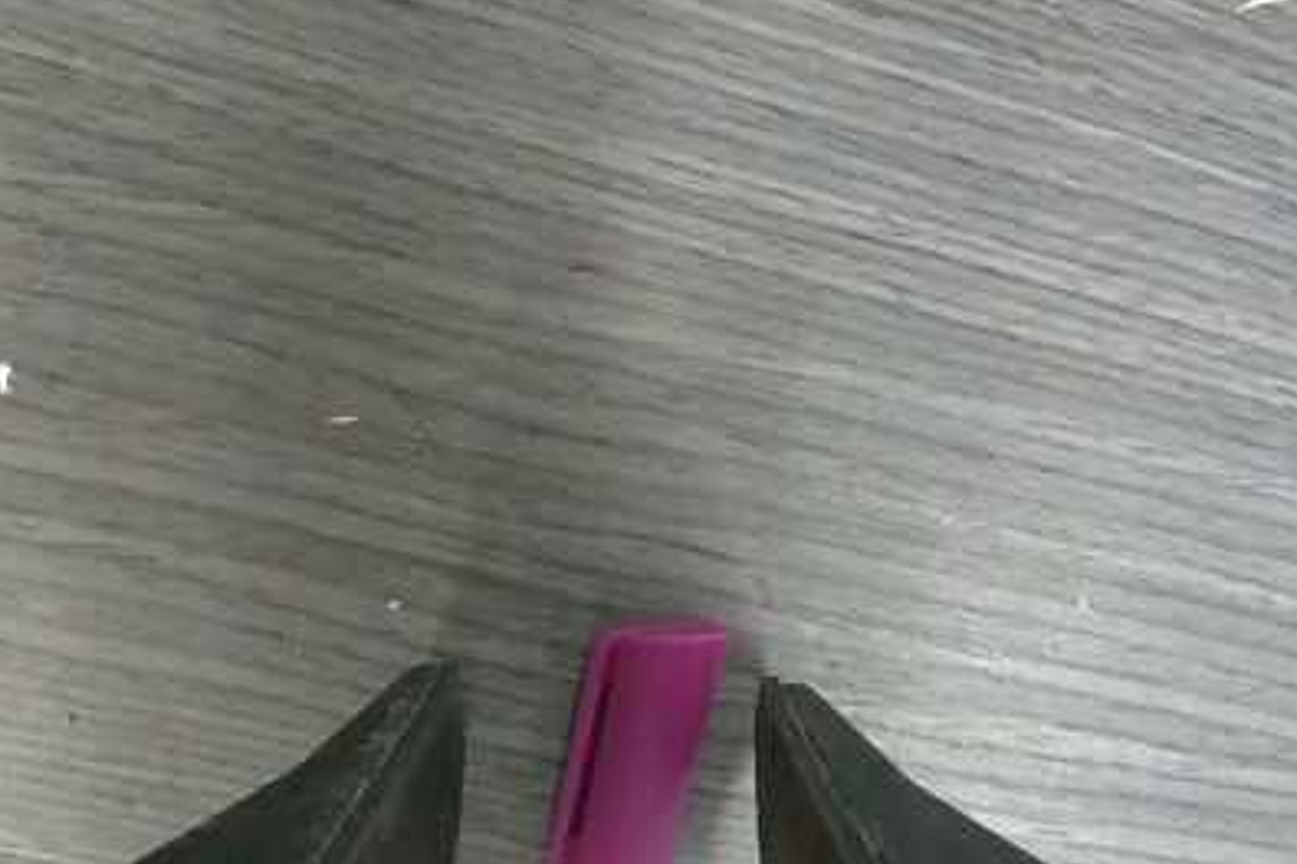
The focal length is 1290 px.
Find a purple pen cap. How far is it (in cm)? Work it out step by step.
Location: (655, 675)
Endpoints: (566, 771), (683, 803)
Apparent size = √((683 - 566)² + (803 - 771)²) = 121 px
Physical size ≈ 1.4 cm
Depth = focal length × physical size / apparent size = 1290 × 1.4 / 121 = 14.9 cm
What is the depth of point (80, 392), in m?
0.141
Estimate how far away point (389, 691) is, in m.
0.135
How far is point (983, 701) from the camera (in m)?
0.161
